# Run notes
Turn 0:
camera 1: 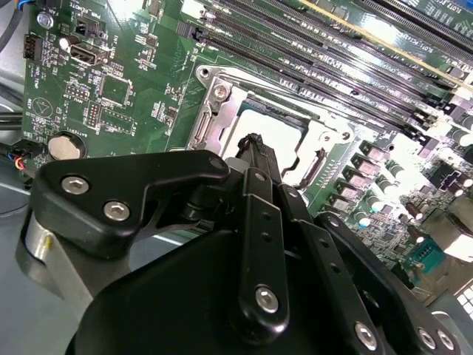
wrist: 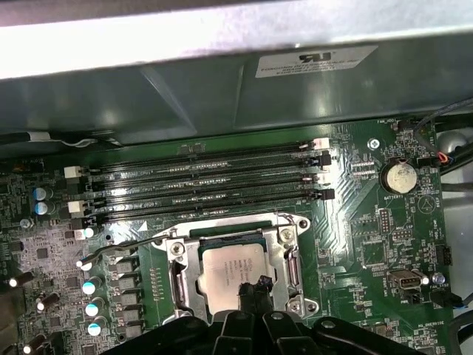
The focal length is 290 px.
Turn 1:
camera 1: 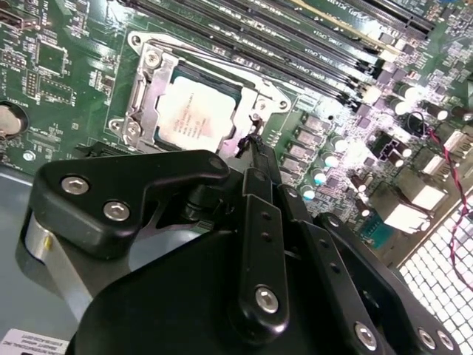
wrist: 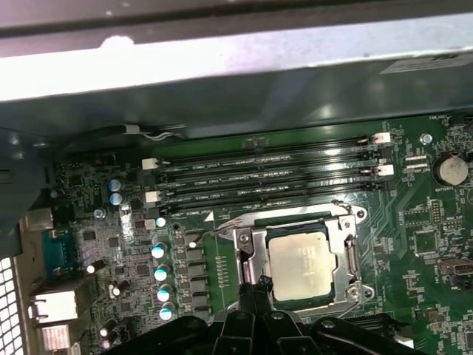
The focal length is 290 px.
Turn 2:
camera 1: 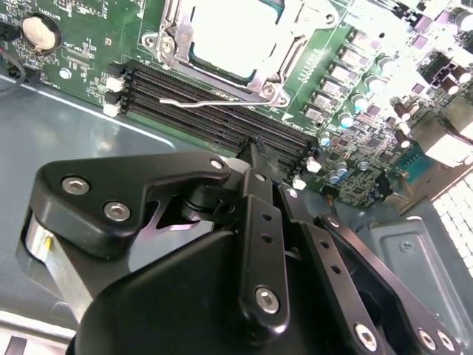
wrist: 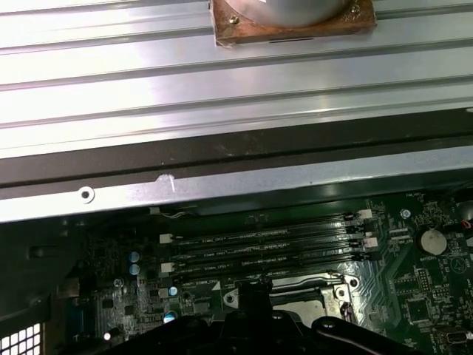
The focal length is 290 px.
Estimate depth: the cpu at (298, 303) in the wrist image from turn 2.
214 mm

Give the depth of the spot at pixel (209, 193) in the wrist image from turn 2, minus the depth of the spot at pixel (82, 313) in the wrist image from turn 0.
-106 mm

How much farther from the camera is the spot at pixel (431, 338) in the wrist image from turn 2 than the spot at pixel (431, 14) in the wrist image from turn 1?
166 mm

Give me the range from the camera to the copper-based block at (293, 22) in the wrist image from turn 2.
277 mm

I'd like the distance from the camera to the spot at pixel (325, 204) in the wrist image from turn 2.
234 mm

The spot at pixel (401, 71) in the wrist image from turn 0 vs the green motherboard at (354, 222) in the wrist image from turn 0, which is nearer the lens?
the spot at pixel (401, 71) in the wrist image from turn 0

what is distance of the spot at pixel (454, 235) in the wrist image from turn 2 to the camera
232 mm

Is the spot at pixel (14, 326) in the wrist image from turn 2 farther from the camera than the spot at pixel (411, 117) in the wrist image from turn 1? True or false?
false

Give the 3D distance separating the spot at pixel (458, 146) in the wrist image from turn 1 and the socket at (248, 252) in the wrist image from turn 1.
166 mm

